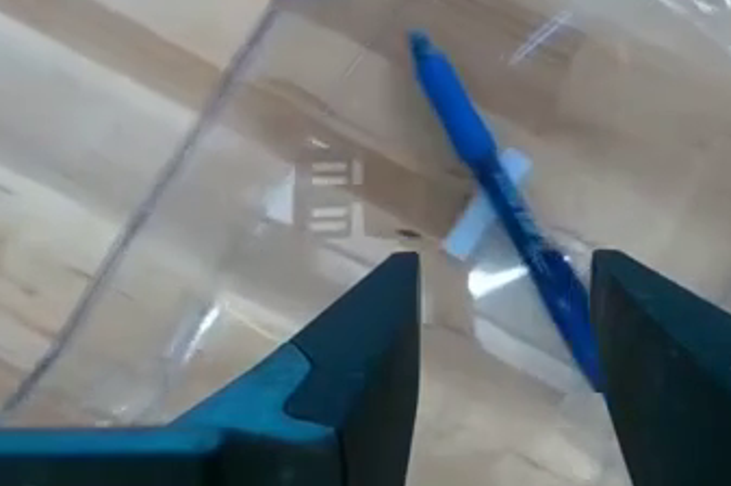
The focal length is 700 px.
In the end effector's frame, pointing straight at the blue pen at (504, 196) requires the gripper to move down.
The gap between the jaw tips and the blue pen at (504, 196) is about 11.5 cm.
